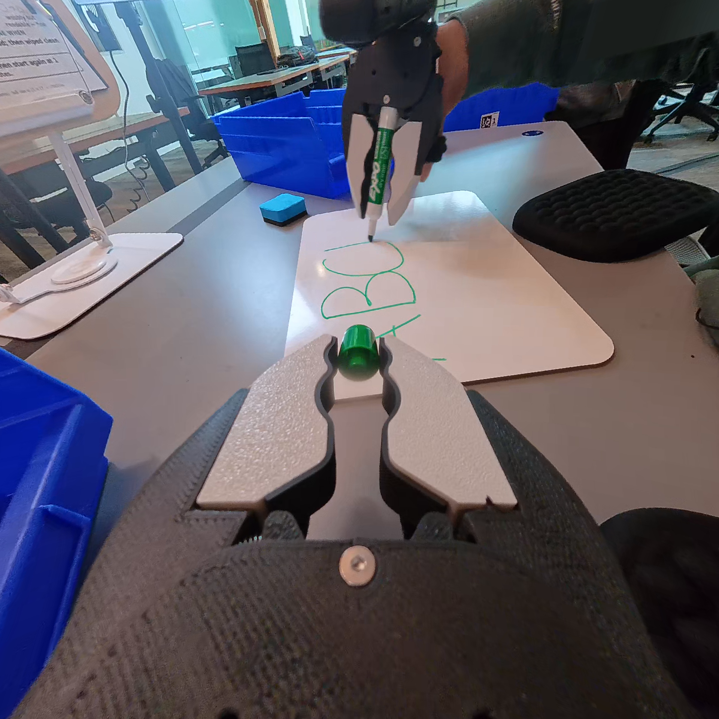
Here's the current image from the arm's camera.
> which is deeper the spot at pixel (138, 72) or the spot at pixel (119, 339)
the spot at pixel (138, 72)
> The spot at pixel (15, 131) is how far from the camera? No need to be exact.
0.28 m
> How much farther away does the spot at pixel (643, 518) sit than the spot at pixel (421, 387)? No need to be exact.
0.03 m
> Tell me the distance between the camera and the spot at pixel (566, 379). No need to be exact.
0.19 m
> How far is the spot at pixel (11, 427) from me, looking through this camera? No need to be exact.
0.16 m
